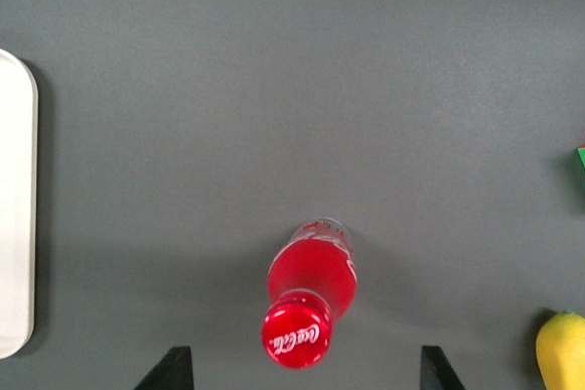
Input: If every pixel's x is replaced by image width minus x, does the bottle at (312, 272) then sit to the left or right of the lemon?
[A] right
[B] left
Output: A
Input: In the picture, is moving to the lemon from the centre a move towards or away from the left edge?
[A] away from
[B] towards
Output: A
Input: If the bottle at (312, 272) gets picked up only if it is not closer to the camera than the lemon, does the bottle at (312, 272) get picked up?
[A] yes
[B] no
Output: B
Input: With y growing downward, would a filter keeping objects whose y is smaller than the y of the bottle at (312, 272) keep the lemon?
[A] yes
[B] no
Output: B
